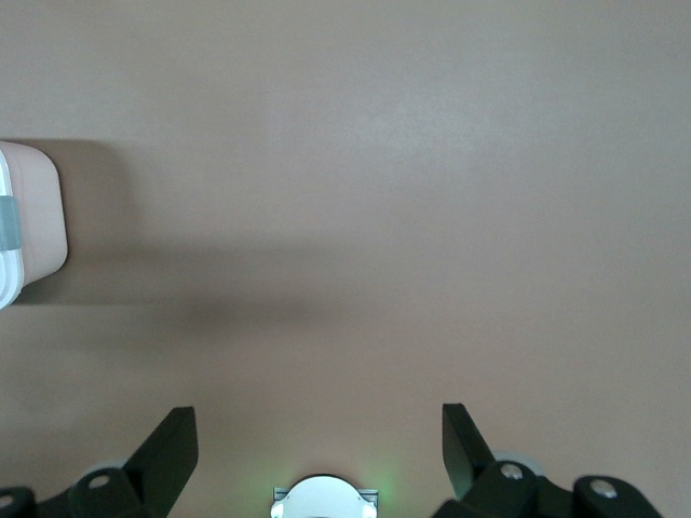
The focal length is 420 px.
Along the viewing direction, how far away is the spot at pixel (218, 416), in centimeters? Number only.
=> 71.6
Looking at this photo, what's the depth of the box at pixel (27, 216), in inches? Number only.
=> 20.9
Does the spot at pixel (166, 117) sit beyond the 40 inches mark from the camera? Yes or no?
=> no
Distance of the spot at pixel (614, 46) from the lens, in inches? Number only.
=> 23.5
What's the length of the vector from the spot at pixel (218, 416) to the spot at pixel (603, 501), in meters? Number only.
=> 0.716
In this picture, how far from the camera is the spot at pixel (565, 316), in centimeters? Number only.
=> 68.0
